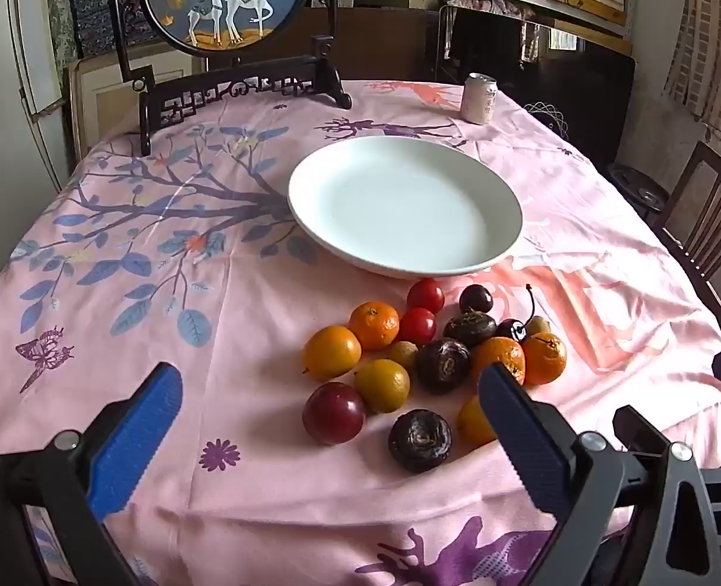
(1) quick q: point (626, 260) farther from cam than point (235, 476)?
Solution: Yep.
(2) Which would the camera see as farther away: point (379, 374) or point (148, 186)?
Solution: point (148, 186)
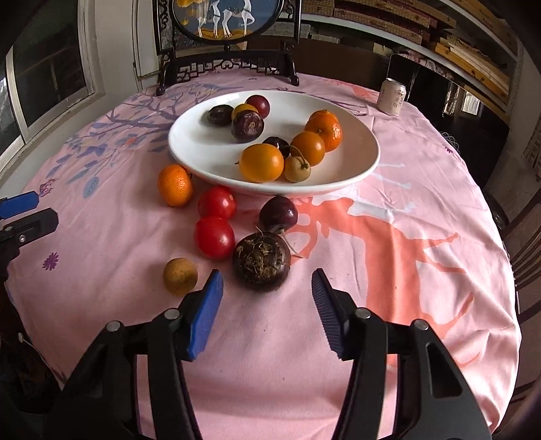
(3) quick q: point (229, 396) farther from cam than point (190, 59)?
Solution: Nope.
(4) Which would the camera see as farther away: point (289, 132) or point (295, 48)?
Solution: point (295, 48)
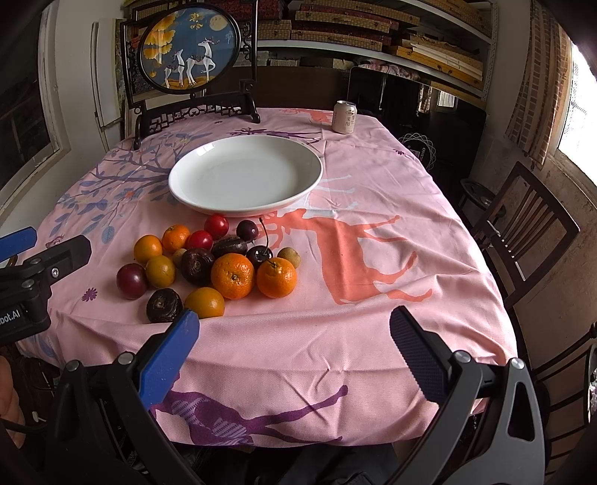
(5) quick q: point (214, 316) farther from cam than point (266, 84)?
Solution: Nope.
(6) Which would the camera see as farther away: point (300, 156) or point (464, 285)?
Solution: point (300, 156)
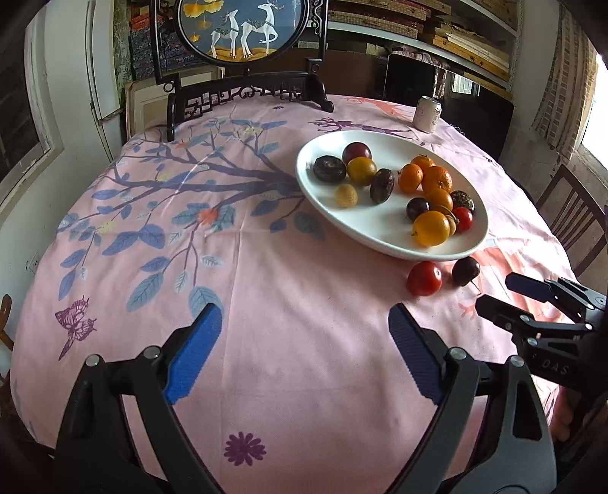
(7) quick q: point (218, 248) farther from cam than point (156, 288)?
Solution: Yep.
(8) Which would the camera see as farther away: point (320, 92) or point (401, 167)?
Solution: point (320, 92)
